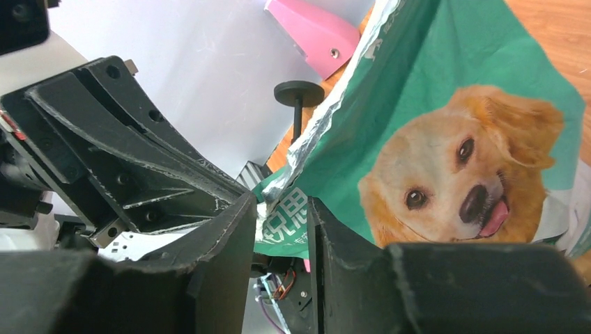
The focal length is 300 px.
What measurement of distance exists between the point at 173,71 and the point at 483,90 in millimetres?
611

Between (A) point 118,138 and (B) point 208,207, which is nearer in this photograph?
(A) point 118,138

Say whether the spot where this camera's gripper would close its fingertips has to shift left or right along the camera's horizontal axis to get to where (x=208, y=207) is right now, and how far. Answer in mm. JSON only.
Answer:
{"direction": "left", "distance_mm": 43}

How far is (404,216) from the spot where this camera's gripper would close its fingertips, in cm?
6.1

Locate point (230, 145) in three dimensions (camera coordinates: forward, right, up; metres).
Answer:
(0.770, -0.159, 0.050)

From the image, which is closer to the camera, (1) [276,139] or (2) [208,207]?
(2) [208,207]

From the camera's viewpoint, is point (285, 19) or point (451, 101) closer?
point (451, 101)

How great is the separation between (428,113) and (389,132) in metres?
0.018

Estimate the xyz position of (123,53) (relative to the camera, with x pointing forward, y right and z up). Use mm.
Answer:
(561, -319, 212)

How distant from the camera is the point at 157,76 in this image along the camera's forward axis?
23.98 inches

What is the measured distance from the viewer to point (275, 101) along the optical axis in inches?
29.80

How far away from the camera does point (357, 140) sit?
0.133 metres

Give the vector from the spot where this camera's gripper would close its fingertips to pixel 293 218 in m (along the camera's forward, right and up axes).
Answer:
(0.015, 0.006, -0.011)

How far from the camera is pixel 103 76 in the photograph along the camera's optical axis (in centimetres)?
16.3

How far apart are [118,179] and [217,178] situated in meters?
0.061

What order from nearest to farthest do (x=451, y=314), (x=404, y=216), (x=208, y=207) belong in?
(x=451, y=314) → (x=404, y=216) → (x=208, y=207)

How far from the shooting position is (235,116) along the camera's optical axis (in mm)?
730

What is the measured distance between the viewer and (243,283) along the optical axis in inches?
4.39

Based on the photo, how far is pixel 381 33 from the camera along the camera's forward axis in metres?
0.102

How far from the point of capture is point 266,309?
0.587 metres

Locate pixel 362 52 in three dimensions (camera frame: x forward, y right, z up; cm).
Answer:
(10.5, 2.5, 4.0)

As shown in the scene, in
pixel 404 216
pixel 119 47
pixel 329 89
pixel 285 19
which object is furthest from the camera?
pixel 329 89

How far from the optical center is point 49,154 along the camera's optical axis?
152 mm

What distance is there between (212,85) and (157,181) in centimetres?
53.3

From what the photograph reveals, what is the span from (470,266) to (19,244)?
486mm

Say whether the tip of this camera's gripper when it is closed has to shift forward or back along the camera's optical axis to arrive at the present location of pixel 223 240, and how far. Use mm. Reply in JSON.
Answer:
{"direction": "back", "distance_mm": 62}

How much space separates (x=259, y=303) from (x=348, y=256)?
594 millimetres
